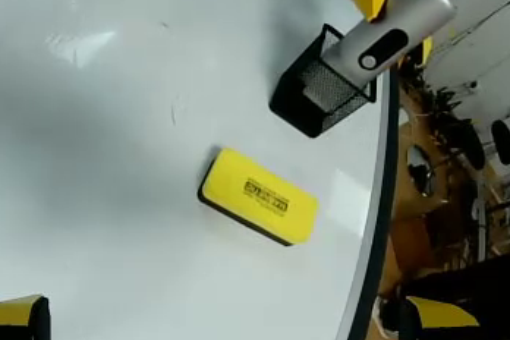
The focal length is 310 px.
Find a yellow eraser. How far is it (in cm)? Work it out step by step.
Pixel: (260, 195)
Opposite edges: (247, 225), (274, 174)
Size in the image = √((274 − 247)² + (225 − 174)²) = 58 px
True size ≈ 5.4 cm
Distance from the camera = focal length × true size ÷ size in the image = 310 × 5.4 ÷ 58 = 28.9 cm
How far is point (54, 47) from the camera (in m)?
0.270
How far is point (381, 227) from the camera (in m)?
0.357
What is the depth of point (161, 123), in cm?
28.9
